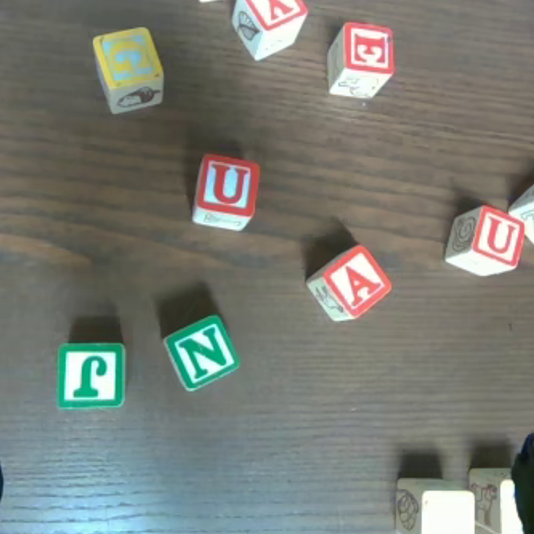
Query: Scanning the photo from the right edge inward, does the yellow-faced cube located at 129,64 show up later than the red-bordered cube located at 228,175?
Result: Yes
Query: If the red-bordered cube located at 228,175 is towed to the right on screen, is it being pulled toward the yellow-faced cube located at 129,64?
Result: No
